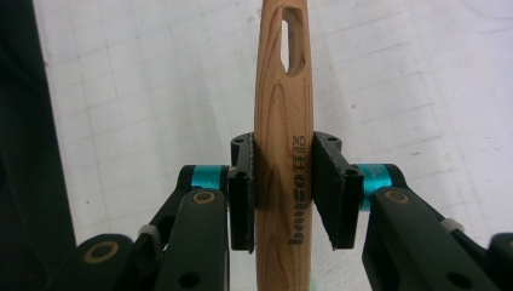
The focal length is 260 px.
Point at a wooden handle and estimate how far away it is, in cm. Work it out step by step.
Position in the image: (282, 121)
Endpoints: (254, 145), (311, 145)
Apparent size = 311 - 254 = 57 px
True size: about 2.0 cm
Distance from the camera = focal length * true size / apparent size = 260 * 2.0 / 57 = 9.1 cm
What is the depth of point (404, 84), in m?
0.152
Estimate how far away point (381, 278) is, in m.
0.065
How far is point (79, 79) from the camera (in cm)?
18.2
